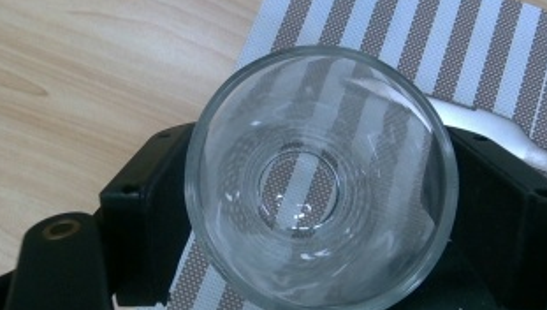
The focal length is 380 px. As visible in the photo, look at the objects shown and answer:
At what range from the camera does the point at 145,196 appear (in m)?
0.07

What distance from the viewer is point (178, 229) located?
3.48 inches

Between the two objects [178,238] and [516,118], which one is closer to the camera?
[178,238]

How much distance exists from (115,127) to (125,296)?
0.14m

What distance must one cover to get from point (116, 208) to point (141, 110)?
141 mm

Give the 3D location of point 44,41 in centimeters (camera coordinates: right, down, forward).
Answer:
(-12.4, -6.2, 20.5)

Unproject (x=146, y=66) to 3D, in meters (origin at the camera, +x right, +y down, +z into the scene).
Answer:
(-0.068, -0.048, 0.204)

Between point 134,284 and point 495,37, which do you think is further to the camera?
point 495,37

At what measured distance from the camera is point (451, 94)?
20.6cm

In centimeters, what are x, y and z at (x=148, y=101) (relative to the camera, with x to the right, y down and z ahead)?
(-6.6, -2.9, 20.2)

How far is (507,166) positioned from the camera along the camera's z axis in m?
0.08

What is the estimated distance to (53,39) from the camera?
205 millimetres

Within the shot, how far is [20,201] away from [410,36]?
22.4 centimetres

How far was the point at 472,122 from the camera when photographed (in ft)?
0.65

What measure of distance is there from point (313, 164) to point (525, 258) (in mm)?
115

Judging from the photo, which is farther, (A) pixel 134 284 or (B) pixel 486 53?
(B) pixel 486 53

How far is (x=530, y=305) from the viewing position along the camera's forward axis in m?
0.08

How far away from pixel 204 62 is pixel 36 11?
0.323ft

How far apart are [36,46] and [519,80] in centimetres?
26.6

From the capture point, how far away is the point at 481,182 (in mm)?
83

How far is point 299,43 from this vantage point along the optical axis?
208 millimetres
